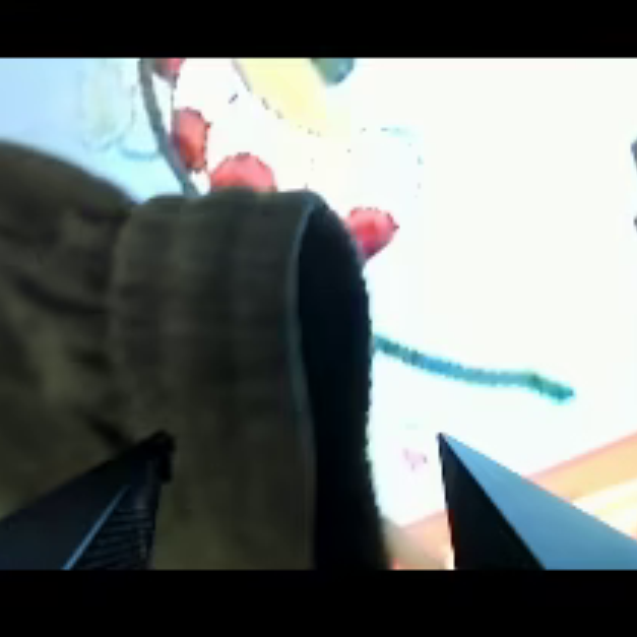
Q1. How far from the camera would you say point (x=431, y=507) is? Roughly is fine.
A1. The depth is 24 cm.

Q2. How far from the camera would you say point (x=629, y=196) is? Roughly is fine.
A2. The depth is 19 cm.

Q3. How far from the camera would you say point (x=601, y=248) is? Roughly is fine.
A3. The depth is 19 cm.

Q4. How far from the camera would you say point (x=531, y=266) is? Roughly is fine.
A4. The depth is 20 cm.

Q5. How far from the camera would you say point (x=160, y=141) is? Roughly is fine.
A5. The depth is 26 cm.

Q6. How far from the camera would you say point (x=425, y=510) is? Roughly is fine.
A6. The depth is 24 cm.

